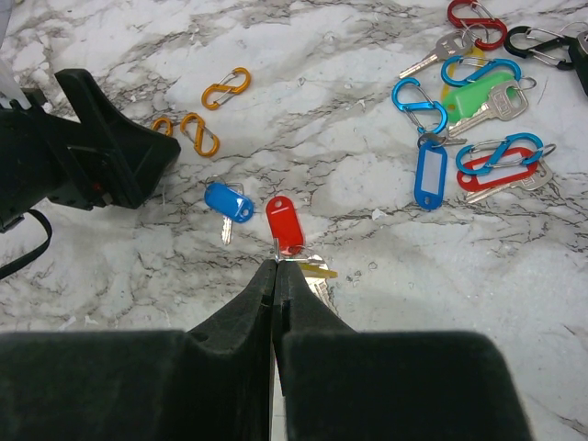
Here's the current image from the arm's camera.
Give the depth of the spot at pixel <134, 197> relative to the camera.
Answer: Its depth is about 27.0 cm.
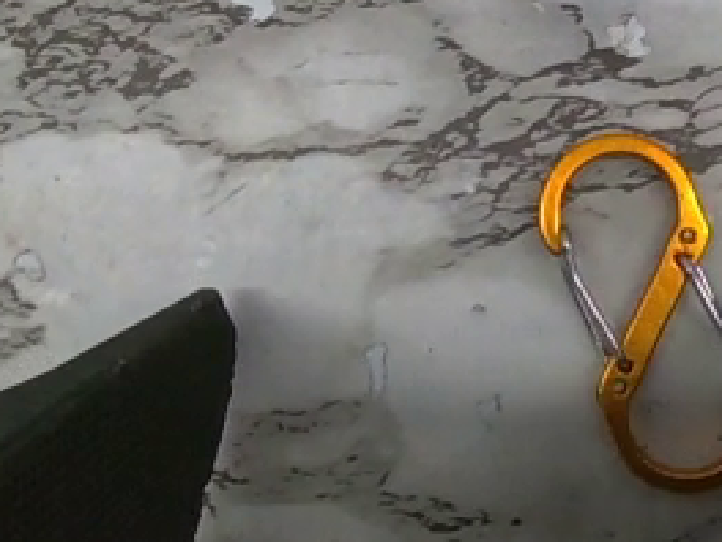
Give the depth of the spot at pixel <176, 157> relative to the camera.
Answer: Its depth is about 16.0 cm.
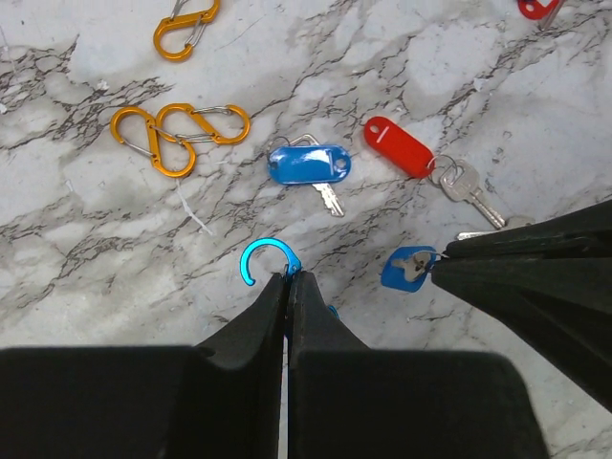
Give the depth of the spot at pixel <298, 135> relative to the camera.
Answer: Its depth is about 22.0 cm.
